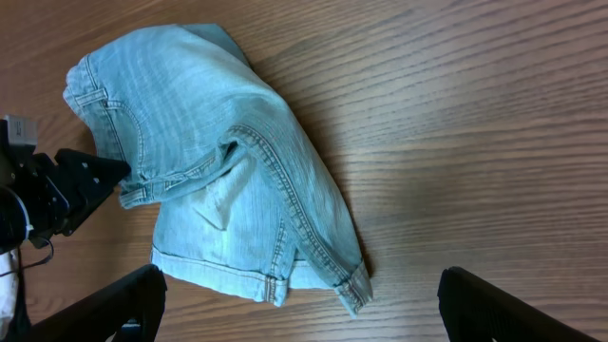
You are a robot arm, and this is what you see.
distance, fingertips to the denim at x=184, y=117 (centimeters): 28.7
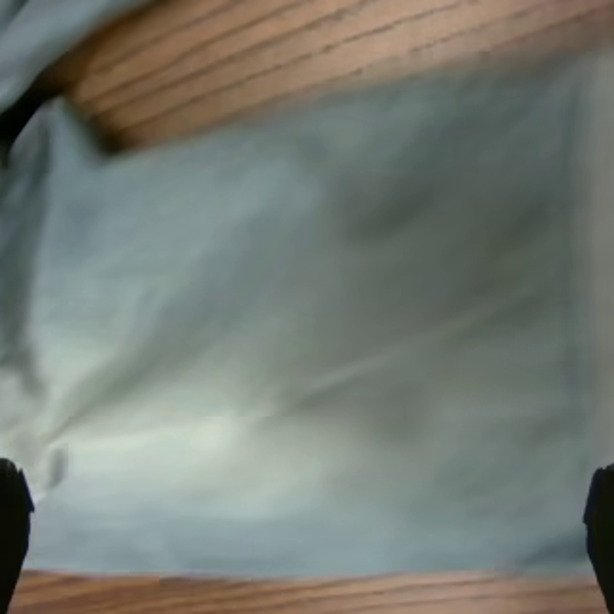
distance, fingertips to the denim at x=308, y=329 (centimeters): 15.9
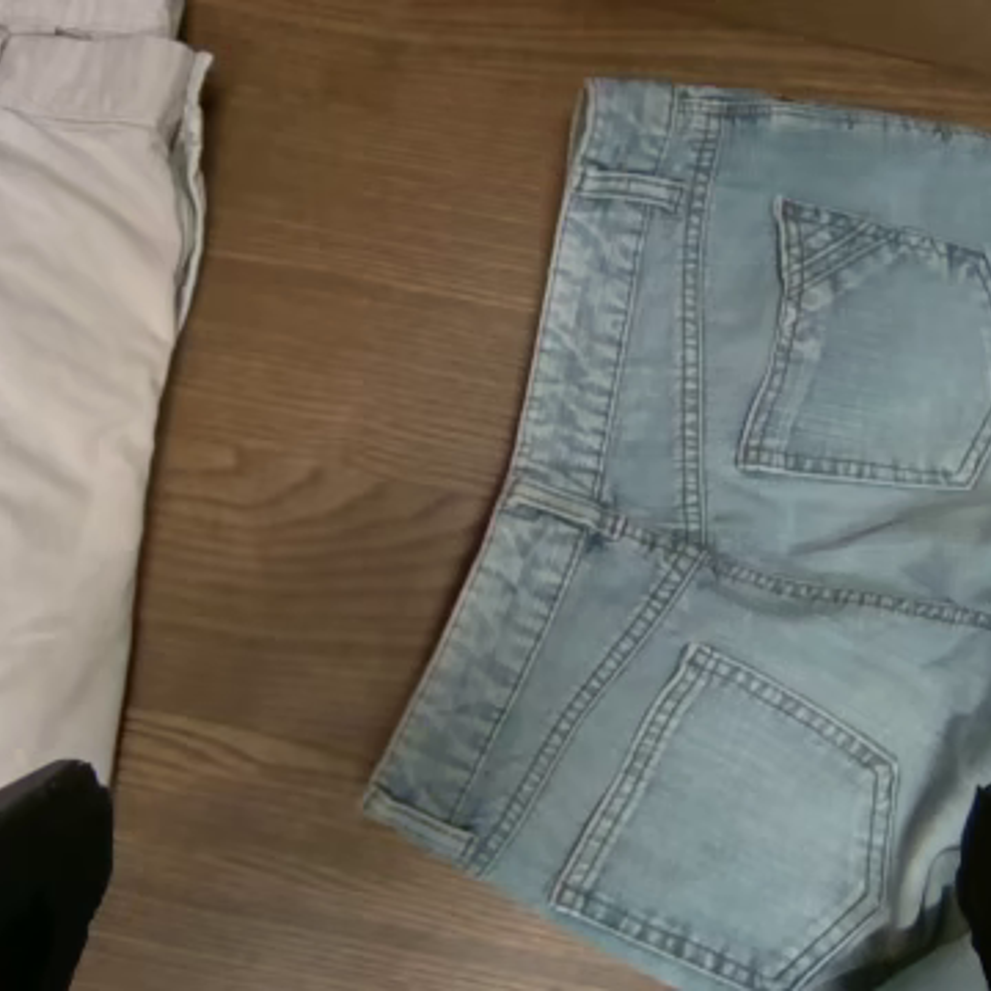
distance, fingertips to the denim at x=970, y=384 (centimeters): 37.9
